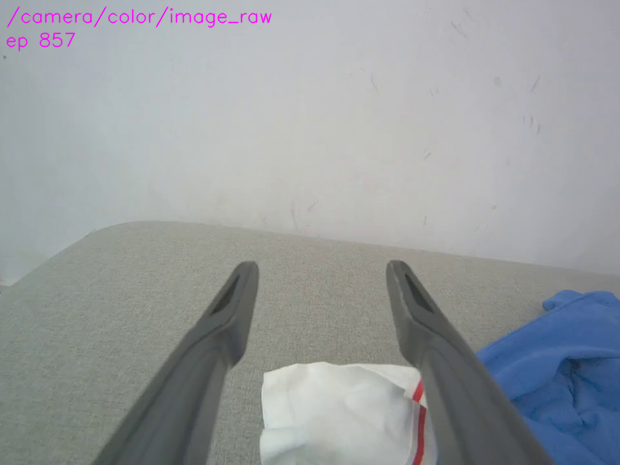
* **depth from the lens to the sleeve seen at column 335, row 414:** 20.2 cm
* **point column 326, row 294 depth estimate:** 35.2 cm
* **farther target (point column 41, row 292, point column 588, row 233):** point column 588, row 233
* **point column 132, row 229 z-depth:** 49.3 cm
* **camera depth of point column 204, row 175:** 63.7 cm
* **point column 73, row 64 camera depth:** 56.6 cm
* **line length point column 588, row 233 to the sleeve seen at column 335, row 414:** 68.8 cm
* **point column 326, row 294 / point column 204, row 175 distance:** 40.4 cm
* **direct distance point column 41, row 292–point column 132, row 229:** 16.0 cm
